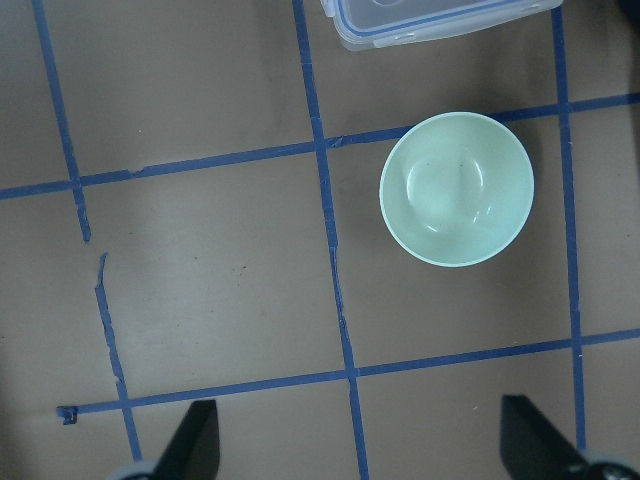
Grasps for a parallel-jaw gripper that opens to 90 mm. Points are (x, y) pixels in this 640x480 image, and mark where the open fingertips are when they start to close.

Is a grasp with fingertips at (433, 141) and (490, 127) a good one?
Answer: No

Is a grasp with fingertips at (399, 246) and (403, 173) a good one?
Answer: No

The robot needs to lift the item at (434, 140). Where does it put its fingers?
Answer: [[454, 163], [468, 104]]

